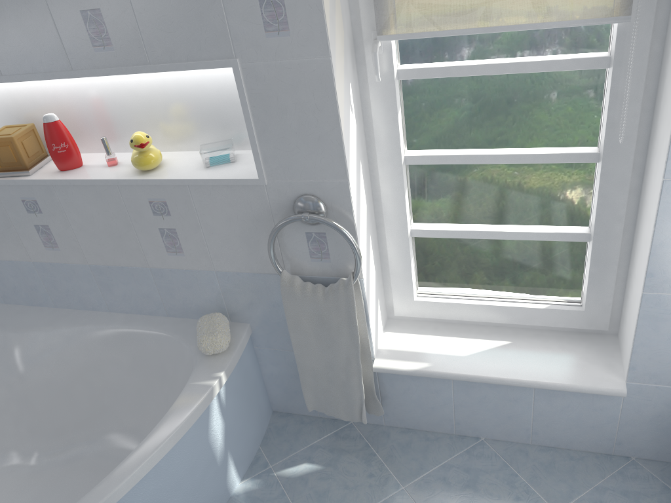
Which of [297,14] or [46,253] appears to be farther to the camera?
[46,253]

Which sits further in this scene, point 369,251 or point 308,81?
point 369,251

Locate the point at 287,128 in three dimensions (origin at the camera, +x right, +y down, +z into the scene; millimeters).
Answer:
(-128, -326, 1542)

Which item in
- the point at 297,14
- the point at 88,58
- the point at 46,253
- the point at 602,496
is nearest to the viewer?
the point at 297,14

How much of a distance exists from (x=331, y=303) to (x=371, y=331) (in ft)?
0.69

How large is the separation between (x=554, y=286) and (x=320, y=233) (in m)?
0.76

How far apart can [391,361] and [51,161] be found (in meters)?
1.35

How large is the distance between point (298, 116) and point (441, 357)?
0.91 metres

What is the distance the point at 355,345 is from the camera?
1.82 meters

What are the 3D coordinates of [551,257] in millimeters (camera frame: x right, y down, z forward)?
(660, 19, 1775)

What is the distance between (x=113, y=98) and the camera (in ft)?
6.14

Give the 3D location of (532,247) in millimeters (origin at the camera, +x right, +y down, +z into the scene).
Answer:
(601, -11, 1774)

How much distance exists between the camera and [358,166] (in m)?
1.66

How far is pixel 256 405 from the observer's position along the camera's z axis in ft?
6.86

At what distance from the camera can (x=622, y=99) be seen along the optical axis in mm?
1451

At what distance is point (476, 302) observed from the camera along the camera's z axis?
6.35 ft

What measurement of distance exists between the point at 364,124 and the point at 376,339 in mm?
715

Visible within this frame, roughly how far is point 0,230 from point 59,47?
2.71ft

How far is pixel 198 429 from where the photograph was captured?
5.76 feet

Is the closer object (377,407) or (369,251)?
(369,251)

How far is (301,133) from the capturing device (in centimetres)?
154

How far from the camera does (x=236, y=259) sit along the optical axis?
6.10 feet

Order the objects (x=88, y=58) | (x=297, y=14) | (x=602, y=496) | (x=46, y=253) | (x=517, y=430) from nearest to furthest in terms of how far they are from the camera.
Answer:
1. (x=297, y=14)
2. (x=88, y=58)
3. (x=602, y=496)
4. (x=517, y=430)
5. (x=46, y=253)
